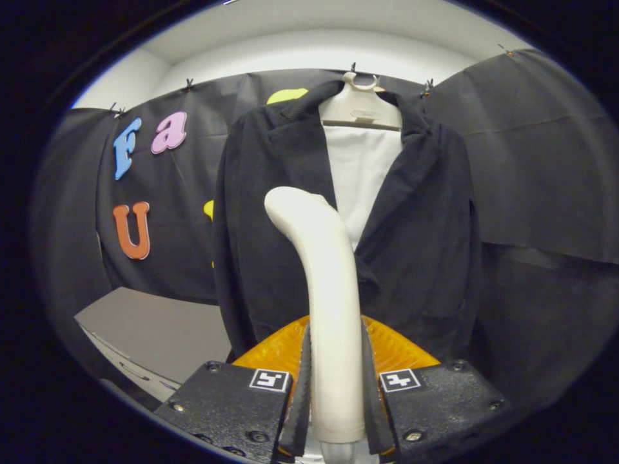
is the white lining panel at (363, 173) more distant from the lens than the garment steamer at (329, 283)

yes

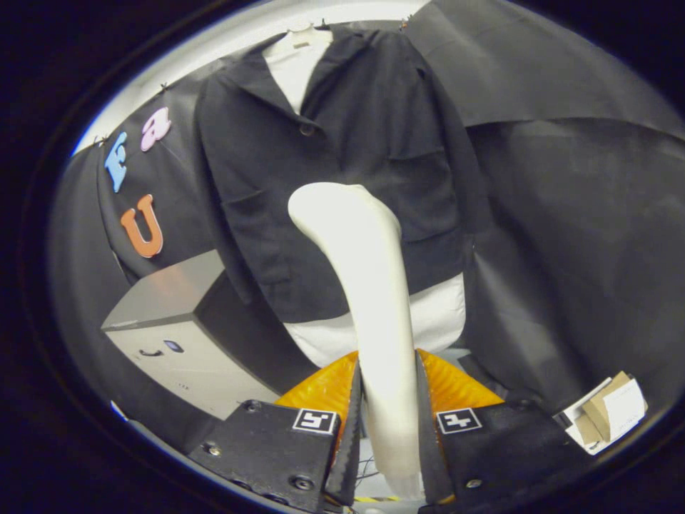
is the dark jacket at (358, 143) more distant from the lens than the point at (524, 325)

no

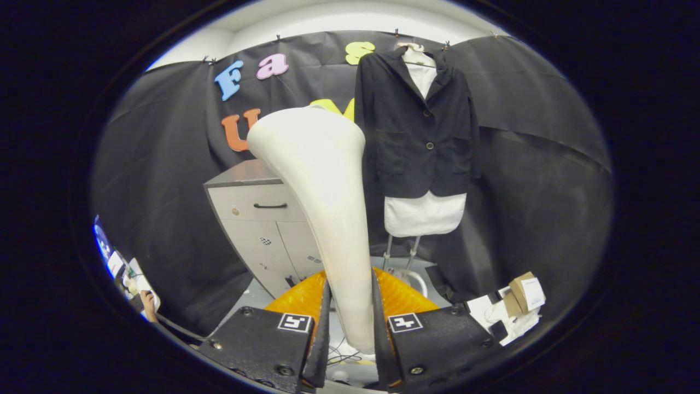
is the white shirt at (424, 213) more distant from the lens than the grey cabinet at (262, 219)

yes

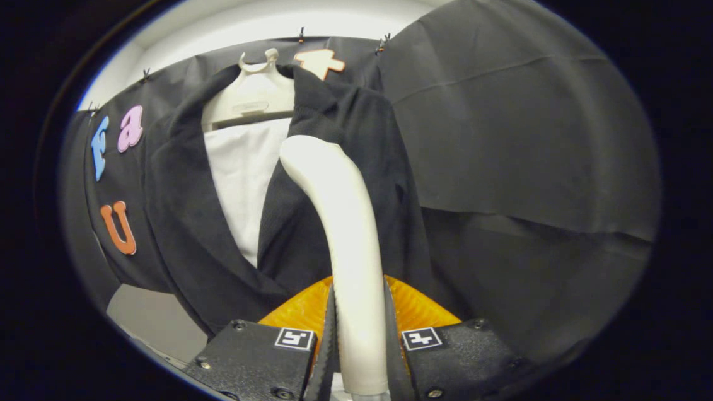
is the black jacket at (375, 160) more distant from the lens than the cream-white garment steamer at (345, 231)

yes

